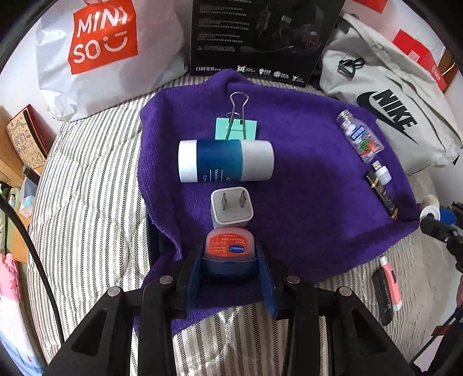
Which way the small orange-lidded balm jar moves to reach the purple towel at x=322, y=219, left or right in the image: right.
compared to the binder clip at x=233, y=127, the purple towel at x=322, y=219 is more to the right in this shot.
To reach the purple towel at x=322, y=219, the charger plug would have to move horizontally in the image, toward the right.
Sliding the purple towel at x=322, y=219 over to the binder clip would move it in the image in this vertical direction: up.
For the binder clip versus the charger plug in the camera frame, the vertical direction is up.
